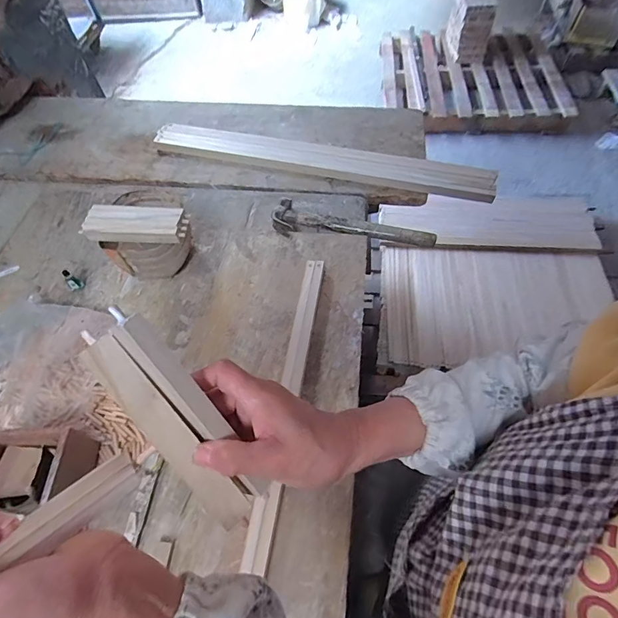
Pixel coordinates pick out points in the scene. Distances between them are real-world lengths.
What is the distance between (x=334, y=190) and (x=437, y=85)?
1.769 m

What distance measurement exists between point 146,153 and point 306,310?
2.079 feet

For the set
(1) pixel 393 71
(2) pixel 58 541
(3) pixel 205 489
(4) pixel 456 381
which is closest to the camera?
(2) pixel 58 541

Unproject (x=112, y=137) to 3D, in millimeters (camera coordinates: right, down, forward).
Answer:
(-523, -456, 1049)

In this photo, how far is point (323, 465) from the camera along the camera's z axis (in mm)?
298

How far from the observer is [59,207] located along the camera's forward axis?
0.925 m

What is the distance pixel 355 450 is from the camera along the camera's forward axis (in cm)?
31.2

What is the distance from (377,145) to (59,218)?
78.2 centimetres

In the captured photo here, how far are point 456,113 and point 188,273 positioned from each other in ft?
6.721

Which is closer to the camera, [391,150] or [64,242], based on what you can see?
[64,242]

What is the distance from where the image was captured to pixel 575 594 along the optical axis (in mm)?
185

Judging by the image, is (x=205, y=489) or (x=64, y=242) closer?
(x=205, y=489)

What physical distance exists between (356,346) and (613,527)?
0.511 m

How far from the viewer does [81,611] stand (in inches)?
8.00

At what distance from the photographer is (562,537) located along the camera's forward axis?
0.685ft

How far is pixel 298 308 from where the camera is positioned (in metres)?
0.734

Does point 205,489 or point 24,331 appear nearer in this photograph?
point 205,489

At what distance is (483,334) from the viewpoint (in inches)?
55.46

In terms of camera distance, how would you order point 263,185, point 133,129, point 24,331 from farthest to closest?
point 133,129 > point 263,185 > point 24,331

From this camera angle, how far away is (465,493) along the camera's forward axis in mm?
291

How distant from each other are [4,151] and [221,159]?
1.868 ft

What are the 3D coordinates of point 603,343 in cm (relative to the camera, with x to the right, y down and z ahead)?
(22.5, 2.6, 30.4)

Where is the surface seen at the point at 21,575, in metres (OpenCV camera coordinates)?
(-0.147, 0.136, 0.203)
